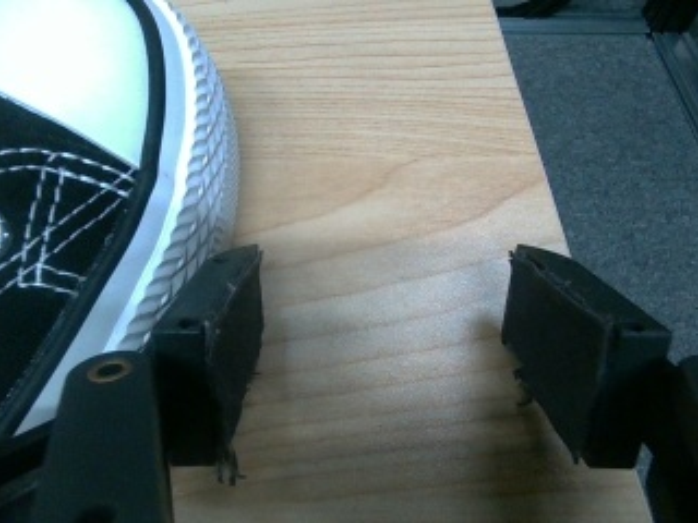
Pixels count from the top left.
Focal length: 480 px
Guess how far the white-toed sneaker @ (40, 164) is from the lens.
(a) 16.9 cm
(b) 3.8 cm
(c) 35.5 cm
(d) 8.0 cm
d
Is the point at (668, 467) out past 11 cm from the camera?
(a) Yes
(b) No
b
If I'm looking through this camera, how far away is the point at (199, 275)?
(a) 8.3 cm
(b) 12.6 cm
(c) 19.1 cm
a
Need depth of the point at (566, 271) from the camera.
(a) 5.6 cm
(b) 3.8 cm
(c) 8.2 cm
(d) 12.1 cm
c
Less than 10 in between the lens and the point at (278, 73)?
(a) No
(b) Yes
b
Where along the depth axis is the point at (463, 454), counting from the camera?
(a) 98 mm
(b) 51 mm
a
